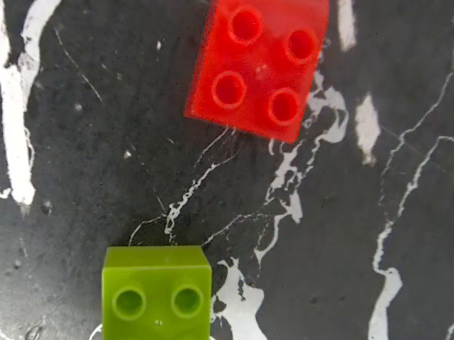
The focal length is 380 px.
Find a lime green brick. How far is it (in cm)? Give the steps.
Position in the image: (157, 279)
Endpoints: (103, 311), (210, 311)
Apparent span = 210 - 103 = 107 px
Real span ≈ 3.1 cm
Depth = focal length × real span / apparent span = 380 × 3.1 / 107 = 11.0 cm
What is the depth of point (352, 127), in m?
0.131
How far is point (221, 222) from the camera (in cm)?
12.9
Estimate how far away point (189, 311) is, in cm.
10.6
